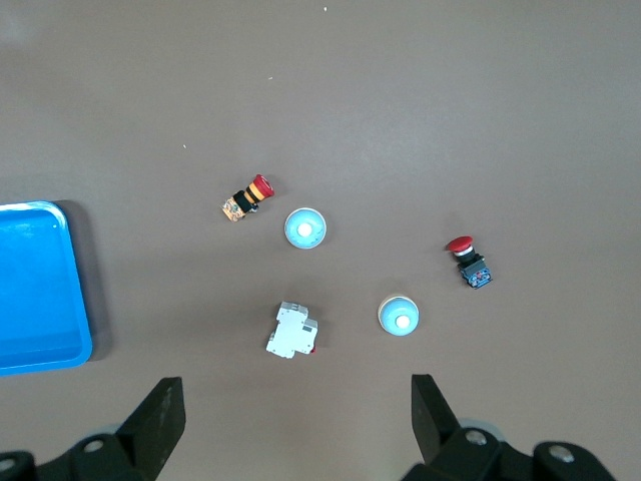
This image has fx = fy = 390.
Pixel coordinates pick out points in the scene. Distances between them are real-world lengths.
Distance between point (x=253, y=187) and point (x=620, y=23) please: Roughly 23 in.
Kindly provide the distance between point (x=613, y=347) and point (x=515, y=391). Roughly 7 in.
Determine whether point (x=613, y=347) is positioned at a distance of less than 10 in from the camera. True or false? False.
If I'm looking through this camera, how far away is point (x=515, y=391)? Roughly 26 in.
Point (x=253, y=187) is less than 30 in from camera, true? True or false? True.
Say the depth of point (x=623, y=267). Roughly 24 in.
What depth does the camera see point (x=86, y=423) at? Roughly 26 in.
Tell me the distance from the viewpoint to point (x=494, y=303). Roughly 25 in.
